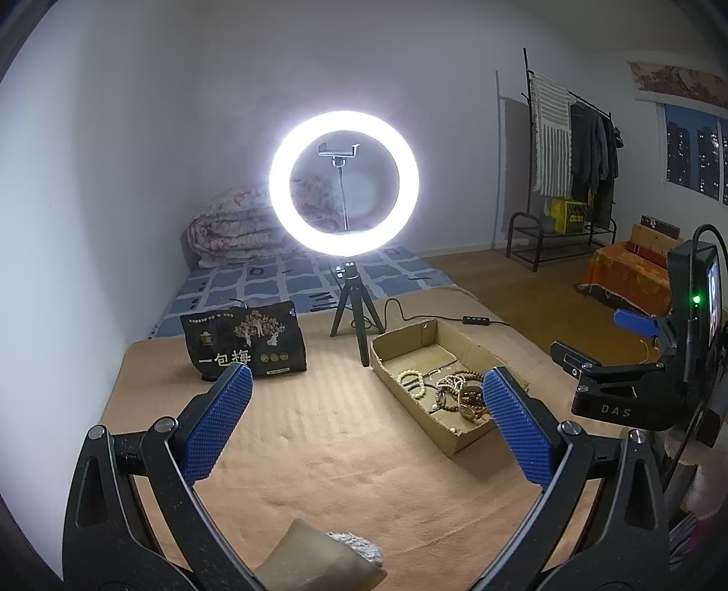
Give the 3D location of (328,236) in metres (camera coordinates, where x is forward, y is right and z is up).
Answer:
(0.495, -0.065, 0.091)

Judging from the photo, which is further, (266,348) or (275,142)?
(275,142)

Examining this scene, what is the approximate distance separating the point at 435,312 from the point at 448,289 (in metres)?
0.150

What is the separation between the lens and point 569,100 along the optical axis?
1.483 metres

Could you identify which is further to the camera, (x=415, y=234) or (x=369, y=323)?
(x=415, y=234)

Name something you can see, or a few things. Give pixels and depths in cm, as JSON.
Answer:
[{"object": "jewelry", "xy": [451, 391], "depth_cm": 45.0}]

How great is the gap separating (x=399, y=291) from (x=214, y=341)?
22.22 inches

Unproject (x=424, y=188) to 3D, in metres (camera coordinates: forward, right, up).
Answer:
(1.861, 0.420, 0.692)

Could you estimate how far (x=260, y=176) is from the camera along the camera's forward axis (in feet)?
4.792

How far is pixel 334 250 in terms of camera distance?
50.6cm

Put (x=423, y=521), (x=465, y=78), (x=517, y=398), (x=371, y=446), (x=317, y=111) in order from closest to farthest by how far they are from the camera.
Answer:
1. (x=517, y=398)
2. (x=423, y=521)
3. (x=371, y=446)
4. (x=317, y=111)
5. (x=465, y=78)

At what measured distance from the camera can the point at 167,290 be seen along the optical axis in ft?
2.830

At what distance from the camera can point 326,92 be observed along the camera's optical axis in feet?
4.543

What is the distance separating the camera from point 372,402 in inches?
17.95

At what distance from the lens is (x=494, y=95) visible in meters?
1.696

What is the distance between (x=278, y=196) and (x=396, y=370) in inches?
15.03

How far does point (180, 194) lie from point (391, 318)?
1094mm

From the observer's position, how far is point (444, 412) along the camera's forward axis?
0.415 meters
